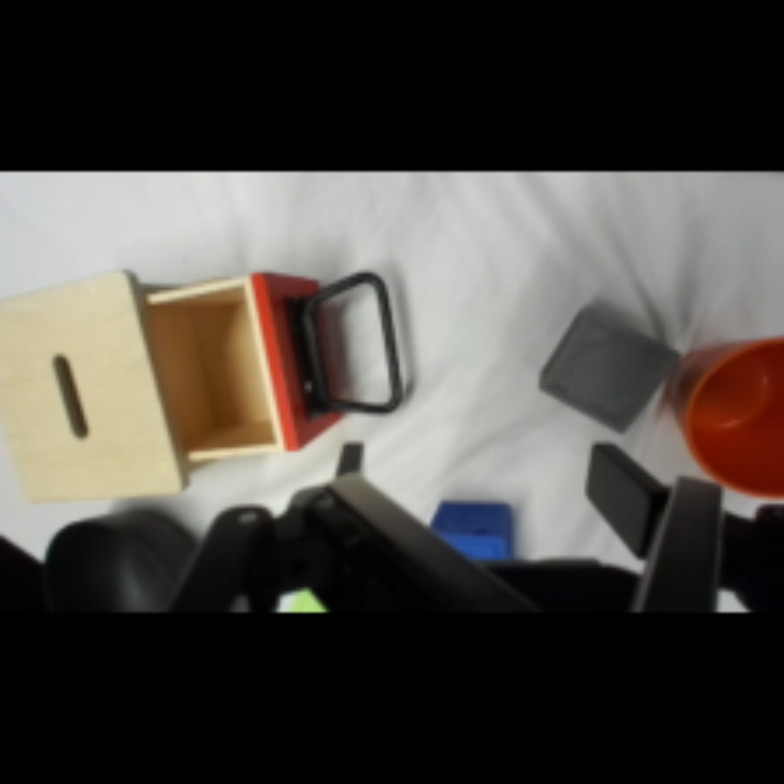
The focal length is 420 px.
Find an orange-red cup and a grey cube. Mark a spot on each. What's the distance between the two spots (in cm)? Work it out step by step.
Orange-red cup: at (729, 400), depth ≈ 28.2 cm
Grey cube: at (603, 369), depth ≈ 26.6 cm
Gap across the image ≈ 9.4 cm
Depth gap = 28.2 - 26.6 = 1.6 cm
Total distance = √(gap across the image² + depth gap²) = √(9.4² + 1.6²) = 9.5 cm
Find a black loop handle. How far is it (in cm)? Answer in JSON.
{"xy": [365, 278], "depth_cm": 31.3}
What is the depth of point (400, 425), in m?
0.344
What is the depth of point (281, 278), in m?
0.293
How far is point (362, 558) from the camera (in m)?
0.092
